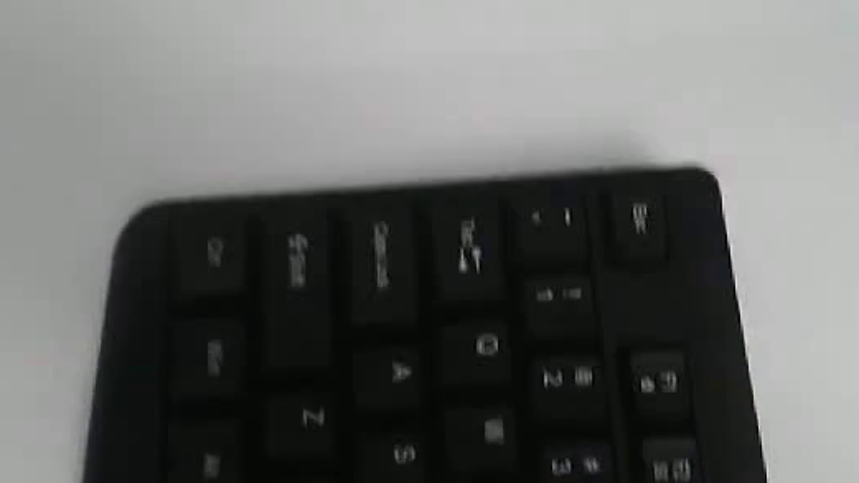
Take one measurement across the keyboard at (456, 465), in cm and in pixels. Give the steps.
True size ≈ 14.1 cm
Edge pixels: (86, 461), (762, 469)
Size in the image = √((762 - 86)² + (469 - 461)²) = 676 px
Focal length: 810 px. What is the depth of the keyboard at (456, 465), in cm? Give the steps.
Depth = focal length · true size / size in the image = 810 · 14.1 / 676 = 16.9 cm
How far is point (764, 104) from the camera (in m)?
0.202
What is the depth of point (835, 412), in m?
0.183
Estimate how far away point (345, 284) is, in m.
0.177
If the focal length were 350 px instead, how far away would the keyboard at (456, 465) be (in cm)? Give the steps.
Depth = focal length · true size / size in the image = 350 · 14.1 / 676 = 7.3 cm
